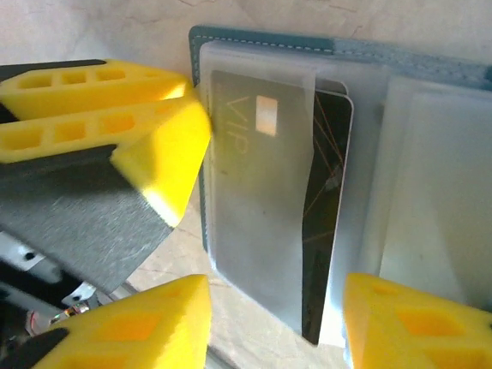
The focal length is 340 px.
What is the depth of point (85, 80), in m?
0.124
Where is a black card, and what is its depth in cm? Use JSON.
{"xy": [327, 215], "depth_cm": 10.3}
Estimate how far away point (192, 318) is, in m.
0.076
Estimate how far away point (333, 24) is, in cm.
9.2
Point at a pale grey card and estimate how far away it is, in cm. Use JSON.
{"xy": [257, 189], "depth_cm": 11.8}
